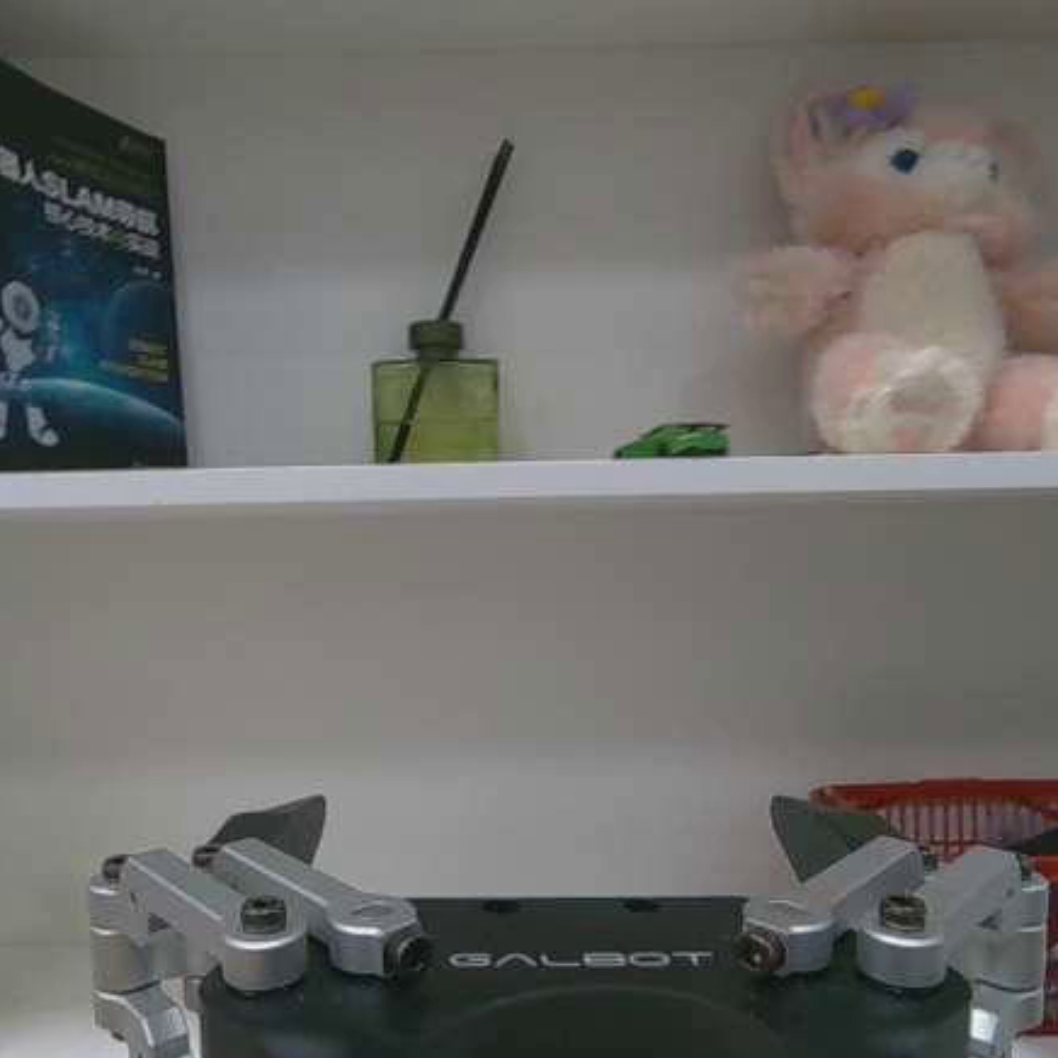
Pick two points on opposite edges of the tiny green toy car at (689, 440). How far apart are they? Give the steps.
Physical size: about 5.1 cm
Edges: (634, 440), (726, 440)
Apparent size = 726 - 634 = 92 px
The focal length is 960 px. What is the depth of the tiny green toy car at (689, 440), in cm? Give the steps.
Distance from the camera = focal length * physical size / apparent size = 960 * 5.1 / 92 = 53.2 cm
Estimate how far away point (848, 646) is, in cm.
71.8
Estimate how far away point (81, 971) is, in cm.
68.4
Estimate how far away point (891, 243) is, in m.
0.61
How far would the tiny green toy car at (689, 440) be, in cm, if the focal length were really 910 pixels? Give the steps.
Distance from the camera = focal length * physical size / apparent size = 910 * 5.1 / 92 = 50.4 cm
